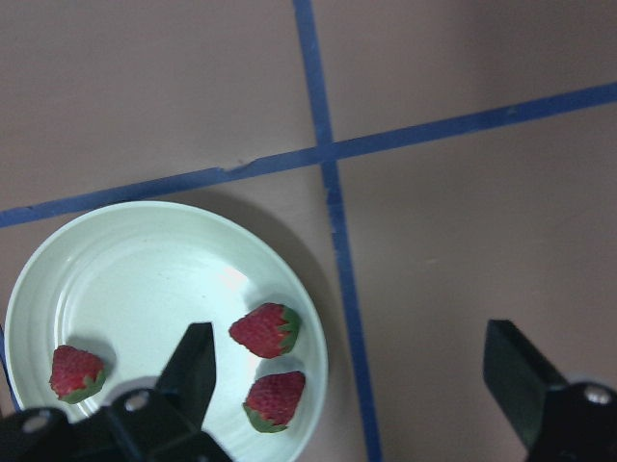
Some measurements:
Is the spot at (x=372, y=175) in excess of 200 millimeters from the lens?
Yep
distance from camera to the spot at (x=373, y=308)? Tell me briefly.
Depth: 269 millimeters.
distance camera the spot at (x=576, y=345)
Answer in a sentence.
The camera is 260 millimeters from the spot at (x=576, y=345).
